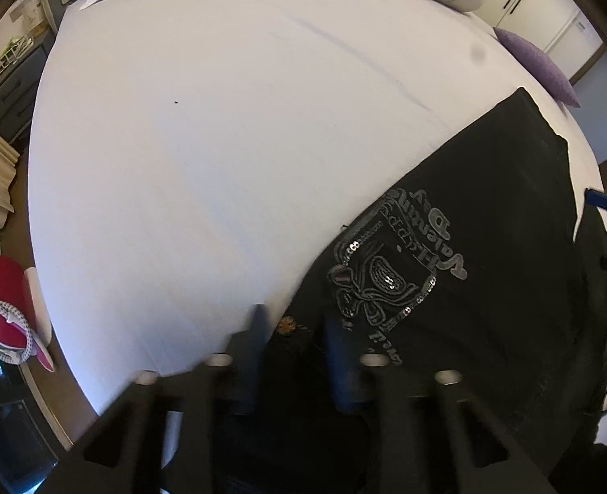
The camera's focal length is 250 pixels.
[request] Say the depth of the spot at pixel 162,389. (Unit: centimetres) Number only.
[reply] 6.1
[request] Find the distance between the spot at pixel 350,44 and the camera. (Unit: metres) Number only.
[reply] 0.134
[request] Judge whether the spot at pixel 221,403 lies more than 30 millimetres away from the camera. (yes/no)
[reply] Yes
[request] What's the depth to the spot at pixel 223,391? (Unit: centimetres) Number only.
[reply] 6.5
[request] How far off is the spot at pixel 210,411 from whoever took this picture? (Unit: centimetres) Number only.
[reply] 5.2
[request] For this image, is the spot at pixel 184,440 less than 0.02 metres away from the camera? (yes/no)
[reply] No
